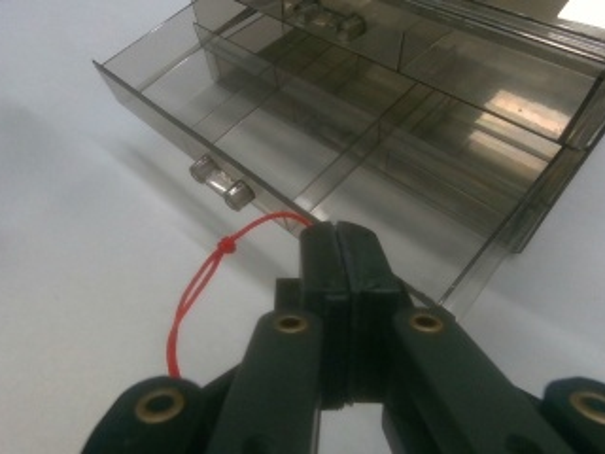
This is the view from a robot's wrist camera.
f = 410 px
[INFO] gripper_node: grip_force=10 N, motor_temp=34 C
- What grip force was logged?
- The logged grip force was 10 N.
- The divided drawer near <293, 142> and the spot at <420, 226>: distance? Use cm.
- 9.7 cm
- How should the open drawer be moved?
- Pull or push it gently and straight by its handle so it doesn't tip or crack.
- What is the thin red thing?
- It is a loop of red cord with a knot in it.
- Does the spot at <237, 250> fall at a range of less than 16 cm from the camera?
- no
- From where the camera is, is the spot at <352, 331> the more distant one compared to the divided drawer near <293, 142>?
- no
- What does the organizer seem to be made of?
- It seems to be made of transparent, smoky-tinted plastic.
